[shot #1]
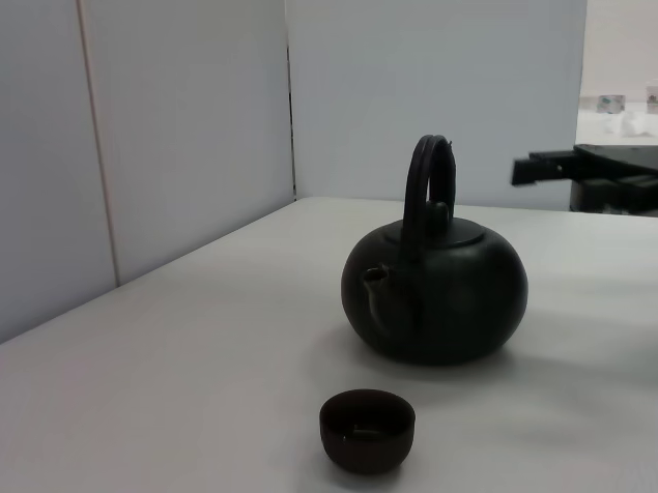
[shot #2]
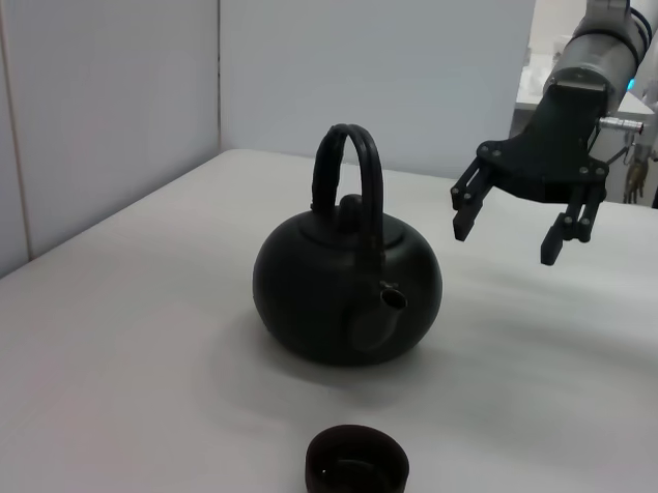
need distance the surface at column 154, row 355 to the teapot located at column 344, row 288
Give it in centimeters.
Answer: 14.3
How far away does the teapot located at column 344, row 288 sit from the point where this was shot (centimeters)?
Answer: 39.7
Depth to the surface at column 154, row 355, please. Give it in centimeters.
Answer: 43.4
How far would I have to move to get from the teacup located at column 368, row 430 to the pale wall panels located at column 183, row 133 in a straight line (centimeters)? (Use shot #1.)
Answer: 45.4
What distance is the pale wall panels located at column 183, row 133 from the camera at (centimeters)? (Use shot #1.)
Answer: 71.1
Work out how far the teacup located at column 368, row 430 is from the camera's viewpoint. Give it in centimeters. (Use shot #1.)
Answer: 37.0
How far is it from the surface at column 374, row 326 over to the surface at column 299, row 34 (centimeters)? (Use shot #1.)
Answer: 59.9
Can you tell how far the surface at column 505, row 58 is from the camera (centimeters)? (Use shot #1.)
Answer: 82.1
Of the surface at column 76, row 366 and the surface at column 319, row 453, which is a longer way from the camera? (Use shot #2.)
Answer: surface at column 76, row 366
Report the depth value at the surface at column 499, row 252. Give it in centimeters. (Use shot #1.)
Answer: 43.6
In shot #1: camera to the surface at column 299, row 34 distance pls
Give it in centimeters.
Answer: 90.7
